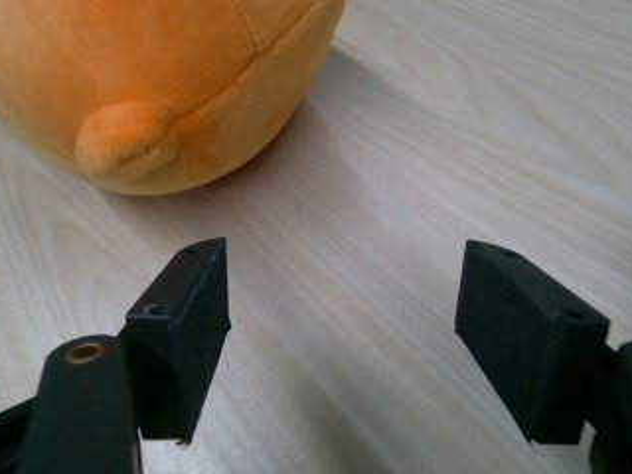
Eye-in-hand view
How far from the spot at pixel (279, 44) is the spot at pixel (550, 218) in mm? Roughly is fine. 111mm
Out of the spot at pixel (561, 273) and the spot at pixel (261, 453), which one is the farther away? The spot at pixel (561, 273)
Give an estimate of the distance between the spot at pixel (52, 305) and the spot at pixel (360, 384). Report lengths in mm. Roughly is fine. 115mm
